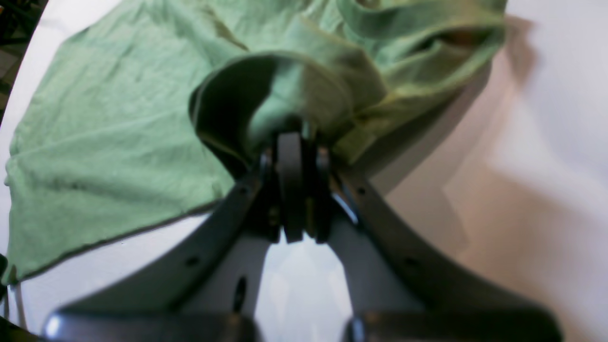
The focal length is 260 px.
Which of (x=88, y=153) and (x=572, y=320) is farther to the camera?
(x=88, y=153)

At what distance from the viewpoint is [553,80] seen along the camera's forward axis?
0.453 ft

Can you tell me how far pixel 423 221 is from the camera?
0.146m

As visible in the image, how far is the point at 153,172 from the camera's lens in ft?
0.811

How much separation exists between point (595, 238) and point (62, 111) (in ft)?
1.815

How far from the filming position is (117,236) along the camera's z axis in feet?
0.830

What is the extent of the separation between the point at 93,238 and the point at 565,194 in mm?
373

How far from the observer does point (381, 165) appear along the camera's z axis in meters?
0.163

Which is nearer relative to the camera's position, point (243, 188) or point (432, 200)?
point (243, 188)

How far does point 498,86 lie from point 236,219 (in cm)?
16.4

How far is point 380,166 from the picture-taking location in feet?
0.536

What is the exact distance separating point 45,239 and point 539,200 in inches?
17.75

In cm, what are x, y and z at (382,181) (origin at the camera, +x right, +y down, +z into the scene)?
(4.8, 0.6, 16.1)

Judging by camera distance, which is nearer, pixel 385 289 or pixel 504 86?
pixel 385 289

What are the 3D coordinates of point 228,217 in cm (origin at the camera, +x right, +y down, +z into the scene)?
(-2.2, 1.3, 7.4)

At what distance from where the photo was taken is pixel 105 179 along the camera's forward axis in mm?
277

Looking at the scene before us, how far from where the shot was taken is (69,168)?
1.018 ft

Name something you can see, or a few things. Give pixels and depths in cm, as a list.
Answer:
- cloth (118, 142): 28.8 cm
- table (546, 118): 13.5 cm
